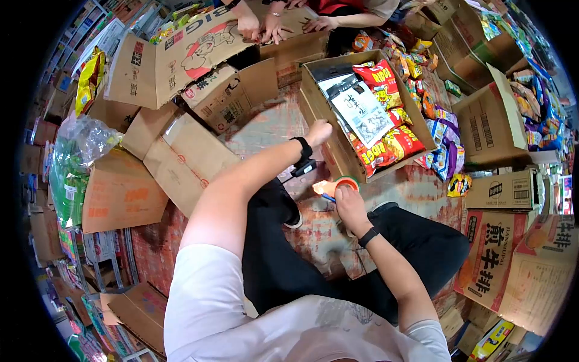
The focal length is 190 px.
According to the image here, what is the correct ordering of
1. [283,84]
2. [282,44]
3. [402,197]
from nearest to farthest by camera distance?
[282,44] < [283,84] < [402,197]

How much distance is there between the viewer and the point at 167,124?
632 mm

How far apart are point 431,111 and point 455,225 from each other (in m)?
0.77

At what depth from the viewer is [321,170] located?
881 millimetres

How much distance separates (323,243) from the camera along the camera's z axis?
2.821 feet

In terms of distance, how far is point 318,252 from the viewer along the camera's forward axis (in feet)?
2.81

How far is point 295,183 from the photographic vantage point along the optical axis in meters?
0.87

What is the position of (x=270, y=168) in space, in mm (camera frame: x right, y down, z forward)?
(-71, -36, 382)

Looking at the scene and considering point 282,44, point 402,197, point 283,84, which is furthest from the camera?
point 402,197

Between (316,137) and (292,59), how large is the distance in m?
0.48

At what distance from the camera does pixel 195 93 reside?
1.783 ft

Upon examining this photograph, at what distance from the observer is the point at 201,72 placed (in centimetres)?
52.4

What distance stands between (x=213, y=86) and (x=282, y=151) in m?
0.44

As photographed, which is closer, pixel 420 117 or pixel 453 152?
pixel 420 117

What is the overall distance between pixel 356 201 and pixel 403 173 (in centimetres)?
54.4

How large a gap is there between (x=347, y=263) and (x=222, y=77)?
3.320 ft

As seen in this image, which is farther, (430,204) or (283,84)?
(430,204)

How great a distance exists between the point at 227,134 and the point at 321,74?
21.62 inches

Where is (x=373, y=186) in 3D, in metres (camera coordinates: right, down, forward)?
(0.346, 0.003, 0.892)

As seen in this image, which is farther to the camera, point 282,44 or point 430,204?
point 430,204

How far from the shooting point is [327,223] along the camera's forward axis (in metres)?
0.87

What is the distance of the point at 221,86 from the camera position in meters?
0.57

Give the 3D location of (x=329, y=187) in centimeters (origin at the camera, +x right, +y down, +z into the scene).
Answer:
(7.7, 0.5, 56.4)
